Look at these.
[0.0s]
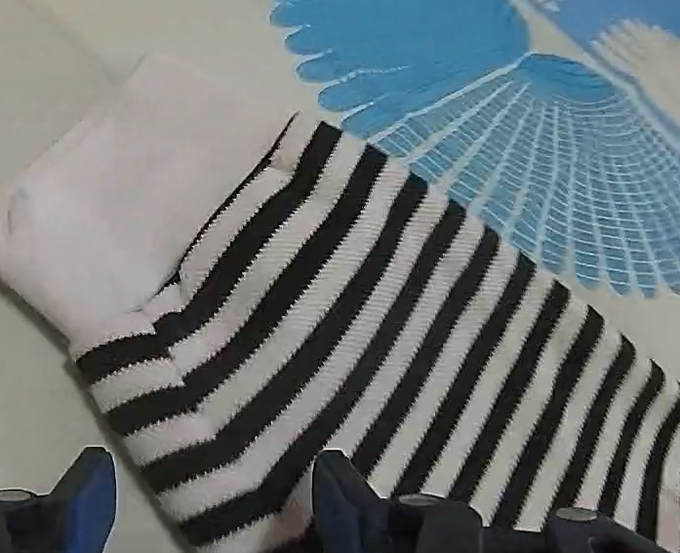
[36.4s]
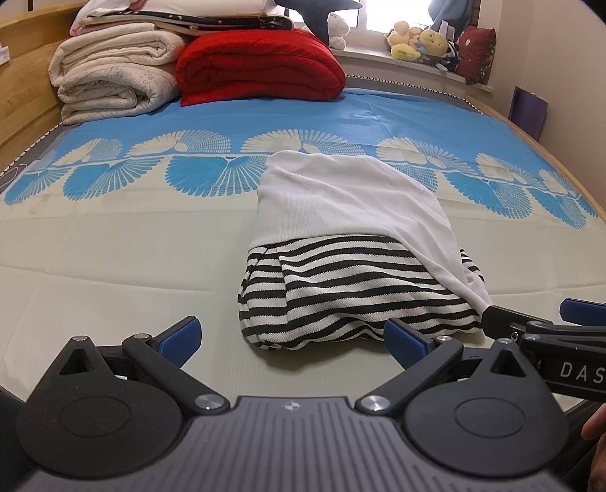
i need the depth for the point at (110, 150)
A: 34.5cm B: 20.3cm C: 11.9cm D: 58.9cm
D
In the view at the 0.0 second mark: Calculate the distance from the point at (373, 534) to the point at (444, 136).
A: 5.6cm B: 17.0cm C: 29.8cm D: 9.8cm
B
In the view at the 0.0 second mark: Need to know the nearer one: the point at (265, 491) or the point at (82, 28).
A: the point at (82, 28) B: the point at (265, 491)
B
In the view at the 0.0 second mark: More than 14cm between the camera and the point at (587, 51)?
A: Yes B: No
A
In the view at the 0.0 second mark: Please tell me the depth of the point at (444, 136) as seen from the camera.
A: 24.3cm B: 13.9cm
A
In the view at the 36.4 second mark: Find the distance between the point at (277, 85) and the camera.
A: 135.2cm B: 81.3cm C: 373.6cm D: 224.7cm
B
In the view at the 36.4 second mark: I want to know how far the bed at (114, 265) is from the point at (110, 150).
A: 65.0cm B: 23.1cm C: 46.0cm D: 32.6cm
C
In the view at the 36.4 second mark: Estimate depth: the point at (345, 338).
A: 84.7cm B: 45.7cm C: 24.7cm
C
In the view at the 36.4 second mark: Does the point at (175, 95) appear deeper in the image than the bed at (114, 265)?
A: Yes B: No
A
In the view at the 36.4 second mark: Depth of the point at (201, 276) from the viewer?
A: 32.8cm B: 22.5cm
A
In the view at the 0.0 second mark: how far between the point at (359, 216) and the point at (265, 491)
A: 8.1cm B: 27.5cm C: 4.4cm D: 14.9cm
A
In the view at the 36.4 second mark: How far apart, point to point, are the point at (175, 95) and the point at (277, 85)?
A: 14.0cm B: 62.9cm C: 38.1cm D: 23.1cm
C
